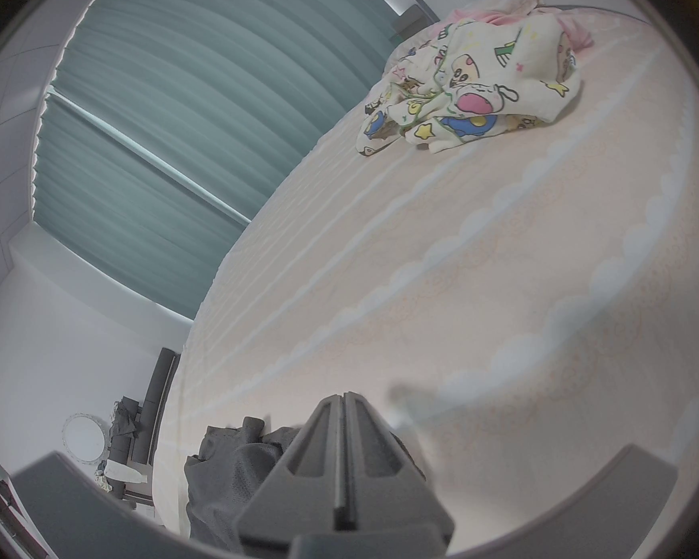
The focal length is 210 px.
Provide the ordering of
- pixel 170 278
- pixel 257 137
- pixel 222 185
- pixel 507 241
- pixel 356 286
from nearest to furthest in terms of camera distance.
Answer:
pixel 507 241
pixel 356 286
pixel 257 137
pixel 222 185
pixel 170 278

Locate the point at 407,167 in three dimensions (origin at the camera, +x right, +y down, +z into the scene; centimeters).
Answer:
(6.5, -12.3, 21.0)

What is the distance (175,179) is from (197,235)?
0.50 metres

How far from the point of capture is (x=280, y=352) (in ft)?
0.65

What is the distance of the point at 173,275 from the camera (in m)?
1.65

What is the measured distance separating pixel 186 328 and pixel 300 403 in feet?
8.58

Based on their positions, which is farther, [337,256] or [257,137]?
[257,137]

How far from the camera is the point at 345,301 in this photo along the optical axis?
0.553 ft

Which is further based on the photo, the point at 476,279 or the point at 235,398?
the point at 235,398

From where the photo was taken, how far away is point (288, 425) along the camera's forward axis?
137mm

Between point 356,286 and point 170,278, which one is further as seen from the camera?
point 170,278

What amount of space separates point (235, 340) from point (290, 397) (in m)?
0.22

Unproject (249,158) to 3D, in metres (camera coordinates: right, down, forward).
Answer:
(-0.669, -0.830, 1.207)

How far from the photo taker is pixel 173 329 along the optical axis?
182.3 centimetres

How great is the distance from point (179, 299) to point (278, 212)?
2074 mm

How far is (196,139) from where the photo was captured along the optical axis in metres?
1.02

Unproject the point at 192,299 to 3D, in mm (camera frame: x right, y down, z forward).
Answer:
(-1692, 197, 1883)

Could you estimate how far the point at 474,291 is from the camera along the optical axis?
0.10 m

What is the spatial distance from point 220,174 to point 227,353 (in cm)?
143.3

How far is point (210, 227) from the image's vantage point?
57.19 inches

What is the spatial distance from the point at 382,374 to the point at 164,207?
6.419 feet

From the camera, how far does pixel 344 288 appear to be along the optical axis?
17.9 centimetres

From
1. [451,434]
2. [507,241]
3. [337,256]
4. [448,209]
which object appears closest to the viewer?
[451,434]
